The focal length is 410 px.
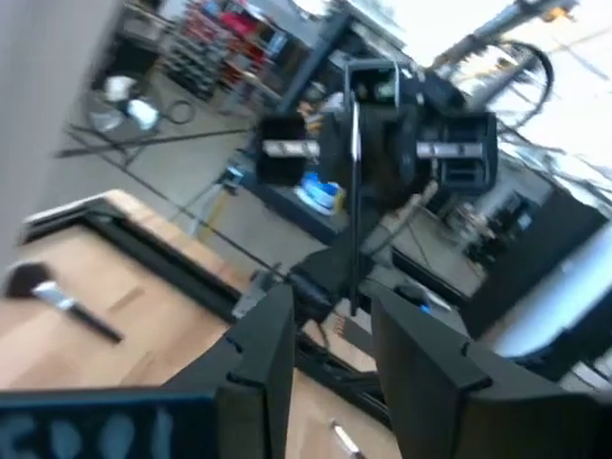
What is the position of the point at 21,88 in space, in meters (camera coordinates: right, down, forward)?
(-0.101, -0.050, 0.144)

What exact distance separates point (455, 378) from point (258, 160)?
0.306m

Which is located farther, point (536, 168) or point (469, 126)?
point (536, 168)

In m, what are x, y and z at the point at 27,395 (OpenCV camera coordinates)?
(-0.024, 0.015, 0.035)

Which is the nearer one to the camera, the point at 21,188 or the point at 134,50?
the point at 21,188

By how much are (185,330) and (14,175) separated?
448 millimetres

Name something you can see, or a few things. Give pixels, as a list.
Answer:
- brush [355,217]

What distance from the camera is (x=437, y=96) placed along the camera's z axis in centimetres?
38.6

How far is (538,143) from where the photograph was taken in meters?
4.350

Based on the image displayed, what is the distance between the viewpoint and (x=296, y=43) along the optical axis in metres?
4.757

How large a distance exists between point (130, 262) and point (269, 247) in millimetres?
2565

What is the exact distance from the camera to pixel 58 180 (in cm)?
236.5

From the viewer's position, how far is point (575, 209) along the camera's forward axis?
11.200ft

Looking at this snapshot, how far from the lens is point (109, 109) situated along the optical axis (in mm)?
3117

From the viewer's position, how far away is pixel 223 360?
6.6cm

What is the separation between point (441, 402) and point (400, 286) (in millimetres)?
1064

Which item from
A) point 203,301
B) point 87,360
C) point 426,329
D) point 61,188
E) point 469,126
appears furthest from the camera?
point 61,188

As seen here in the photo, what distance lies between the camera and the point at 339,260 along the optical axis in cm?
63.9
